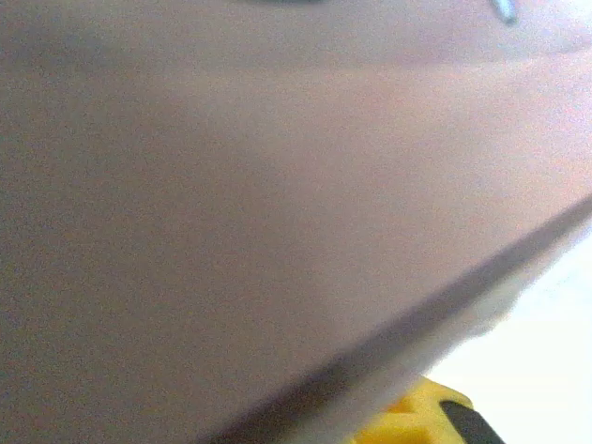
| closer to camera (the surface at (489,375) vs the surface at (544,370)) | The surface at (489,375). |
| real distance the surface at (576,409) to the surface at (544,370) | 1.3 in. |
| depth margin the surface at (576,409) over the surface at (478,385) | 1.5 in. |
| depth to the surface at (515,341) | 6.7 in. |
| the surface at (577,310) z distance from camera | 8.2 in. |
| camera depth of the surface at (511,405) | 6.2 in. |
